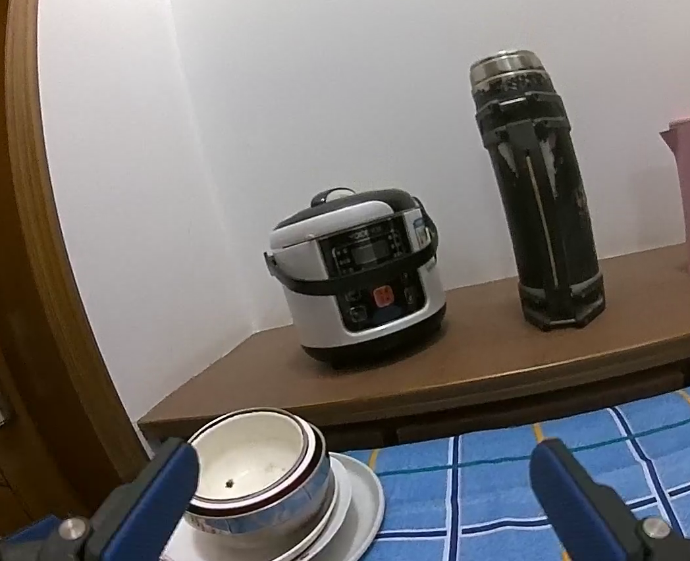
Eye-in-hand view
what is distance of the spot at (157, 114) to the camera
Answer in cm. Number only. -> 71.3
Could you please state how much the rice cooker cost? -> The price of the rice cooker cannot be determined from the photo.
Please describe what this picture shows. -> The picture shows a rice cooker and a tall black flask on a brown surface against a white wall, with stacked bowls and plates on a blue checked cloth in front and a pink object partly visible at the right edge.
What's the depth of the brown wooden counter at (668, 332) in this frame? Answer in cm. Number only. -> 31.8
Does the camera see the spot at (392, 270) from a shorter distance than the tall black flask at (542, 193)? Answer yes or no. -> no
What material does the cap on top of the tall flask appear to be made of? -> The cap appears to be made of metal.
